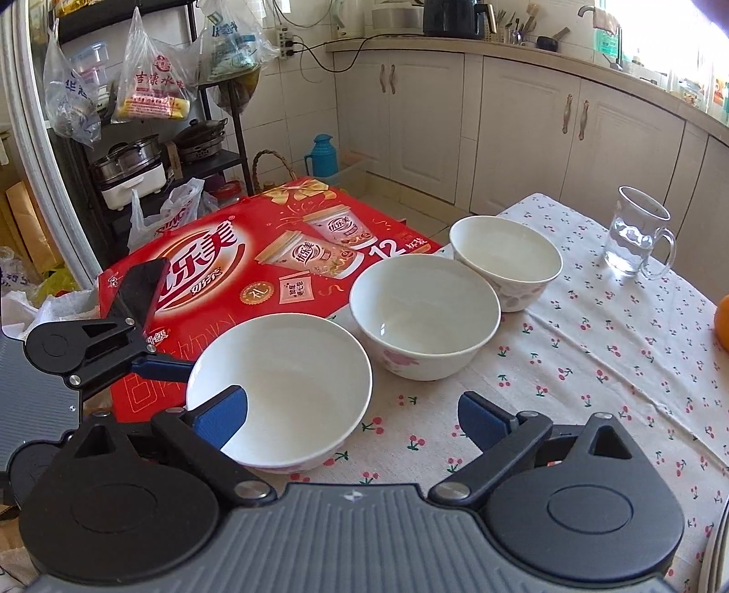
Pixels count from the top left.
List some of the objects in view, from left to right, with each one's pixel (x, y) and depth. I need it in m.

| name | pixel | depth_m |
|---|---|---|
| black metal shelf | [119, 220] | 0.970 |
| clear plastic bag | [158, 79] | 0.719 |
| clear plastic bag | [181, 208] | 0.864 |
| clear plastic bag | [208, 204] | 0.928 |
| clear plastic bag | [244, 86] | 0.951 |
| red cardboard box | [301, 245] | 0.442 |
| blue thermos jug | [323, 156] | 1.484 |

